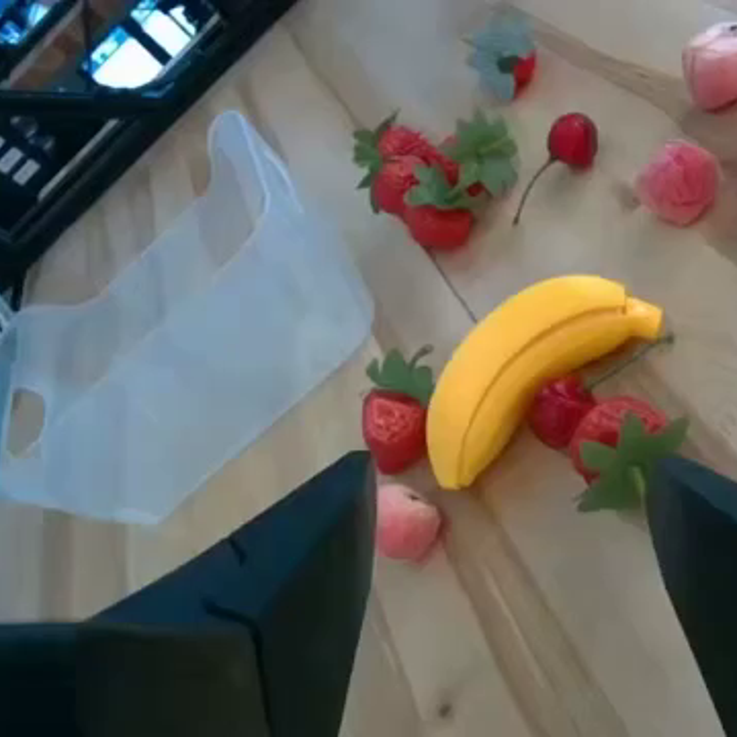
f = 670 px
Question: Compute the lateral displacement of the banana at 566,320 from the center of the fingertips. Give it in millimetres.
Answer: Right: 22 mm.

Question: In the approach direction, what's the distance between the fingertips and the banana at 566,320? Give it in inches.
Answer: 4.8 in.

